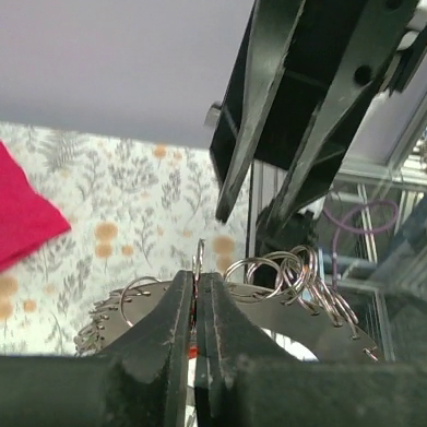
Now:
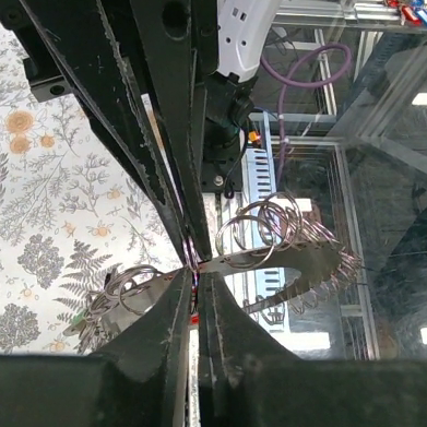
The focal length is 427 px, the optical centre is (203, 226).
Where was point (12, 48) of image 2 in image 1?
[109, 172]
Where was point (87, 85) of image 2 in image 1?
moved
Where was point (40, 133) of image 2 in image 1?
[123, 243]
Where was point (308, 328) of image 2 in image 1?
out of view
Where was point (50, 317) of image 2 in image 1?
hidden
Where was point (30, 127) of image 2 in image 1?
[114, 236]
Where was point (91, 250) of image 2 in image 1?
hidden
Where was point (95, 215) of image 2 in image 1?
hidden
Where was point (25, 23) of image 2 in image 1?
moved
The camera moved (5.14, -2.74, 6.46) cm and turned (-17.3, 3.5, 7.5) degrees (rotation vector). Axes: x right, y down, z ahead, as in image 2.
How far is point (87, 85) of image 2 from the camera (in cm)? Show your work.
Match in image 1: it moved, so can't triangulate
Estimated depth ≈ 12.4 cm
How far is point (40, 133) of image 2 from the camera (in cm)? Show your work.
Match in image 1: (123, 243)
Lens distortion: small
Corrected for the turn = (123, 243) rotated by (17.3, -3.5, -7.5) degrees = (87, 124)
Shift in x = 87 − 40 = 47 px
Pixels from centre = 87 − 203 = -116 px
Depth = (focal length × move right − pixels from centre × move ahead) ÷ shift = (427 × 5.14 − (-116) × 6.46) ÷ 47 = (2194.78 − (-749.36)) ÷ 47 = 2944.14 ÷ 47 = 62.6 cm
